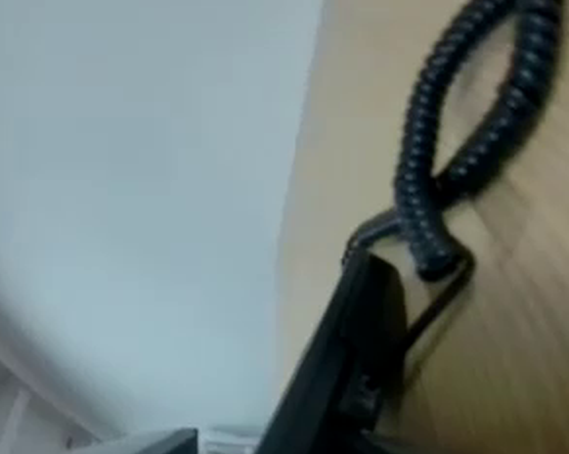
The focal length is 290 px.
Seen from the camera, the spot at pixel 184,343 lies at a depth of 130.9 centimetres.
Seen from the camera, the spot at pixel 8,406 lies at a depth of 141.2 centimetres.
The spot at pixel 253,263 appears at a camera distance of 101.9 centimetres.
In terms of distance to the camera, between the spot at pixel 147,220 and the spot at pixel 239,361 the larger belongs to the spot at pixel 239,361.
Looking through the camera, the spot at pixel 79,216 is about 87.3 centimetres away.
